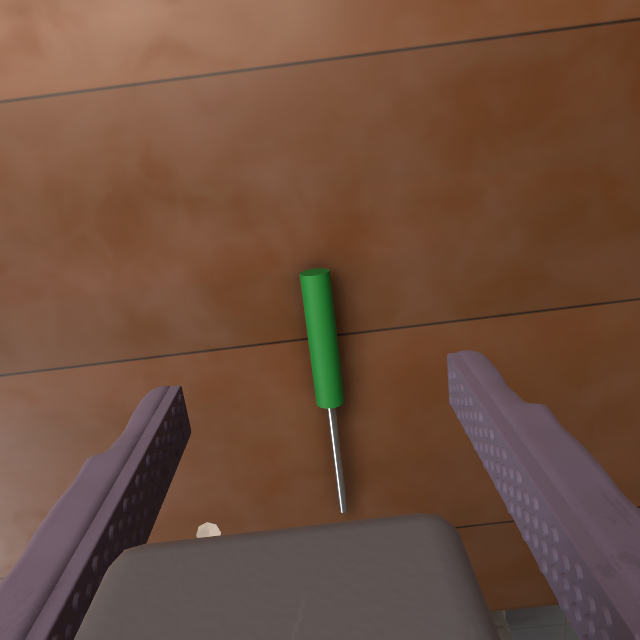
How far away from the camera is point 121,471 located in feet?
0.399

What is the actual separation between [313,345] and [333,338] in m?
0.011

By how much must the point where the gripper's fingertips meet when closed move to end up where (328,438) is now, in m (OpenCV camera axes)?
(0.006, 0.048, 0.156)

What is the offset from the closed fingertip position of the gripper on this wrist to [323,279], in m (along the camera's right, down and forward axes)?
(0.003, -0.044, 0.109)

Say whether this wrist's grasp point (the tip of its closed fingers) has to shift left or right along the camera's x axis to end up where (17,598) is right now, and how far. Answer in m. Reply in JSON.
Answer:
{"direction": "left", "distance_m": 0.048}

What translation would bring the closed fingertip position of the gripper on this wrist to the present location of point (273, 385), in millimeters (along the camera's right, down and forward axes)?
(-26, 15, 144)

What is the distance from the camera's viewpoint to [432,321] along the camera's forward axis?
0.986 ft

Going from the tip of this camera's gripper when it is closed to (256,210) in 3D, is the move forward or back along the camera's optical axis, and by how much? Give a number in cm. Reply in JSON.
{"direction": "forward", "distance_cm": 11.2}

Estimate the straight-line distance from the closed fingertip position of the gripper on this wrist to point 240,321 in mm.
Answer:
140

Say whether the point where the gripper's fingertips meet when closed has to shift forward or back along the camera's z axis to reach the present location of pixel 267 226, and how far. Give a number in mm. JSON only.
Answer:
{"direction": "forward", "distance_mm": 115}

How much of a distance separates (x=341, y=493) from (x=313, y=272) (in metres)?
0.136

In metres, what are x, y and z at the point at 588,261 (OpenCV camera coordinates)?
(0.145, -0.032, 0.291)

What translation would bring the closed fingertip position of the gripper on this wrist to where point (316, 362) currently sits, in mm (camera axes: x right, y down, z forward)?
(-1, 0, 124)

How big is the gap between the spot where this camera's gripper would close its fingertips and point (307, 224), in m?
0.136

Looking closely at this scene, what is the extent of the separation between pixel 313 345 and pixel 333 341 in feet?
0.036

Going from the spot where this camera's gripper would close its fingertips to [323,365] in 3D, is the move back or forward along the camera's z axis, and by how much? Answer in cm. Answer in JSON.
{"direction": "forward", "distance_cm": 12.4}

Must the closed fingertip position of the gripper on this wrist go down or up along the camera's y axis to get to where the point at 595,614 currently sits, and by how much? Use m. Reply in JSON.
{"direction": "down", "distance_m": 0.021}

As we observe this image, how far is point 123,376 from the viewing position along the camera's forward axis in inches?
12.11

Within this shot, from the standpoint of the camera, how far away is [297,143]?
10.60 inches

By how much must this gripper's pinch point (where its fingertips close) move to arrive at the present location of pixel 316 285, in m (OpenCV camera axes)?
(-0.001, -0.040, 0.109)
